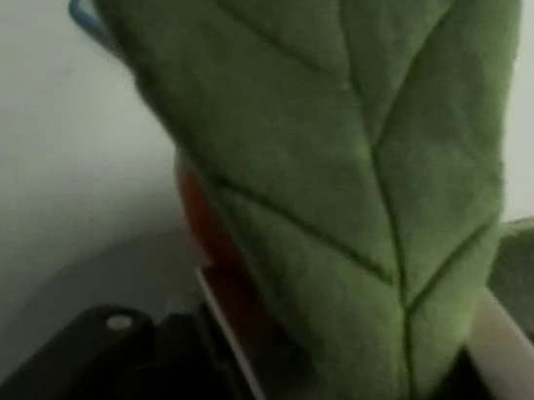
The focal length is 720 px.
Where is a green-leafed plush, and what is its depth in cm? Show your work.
Location: (356, 67)
Endpoints: (208, 195), (521, 6)
Size in the image = √((521 − 208)² + (195 − 6)²) = 366 px
True size ≈ 4.8 cm
Depth = focal length × true size / size in the image = 720 × 4.8 / 366 = 9.4 cm
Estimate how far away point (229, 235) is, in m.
0.101
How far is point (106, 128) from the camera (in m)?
0.205
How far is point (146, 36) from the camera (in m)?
0.094
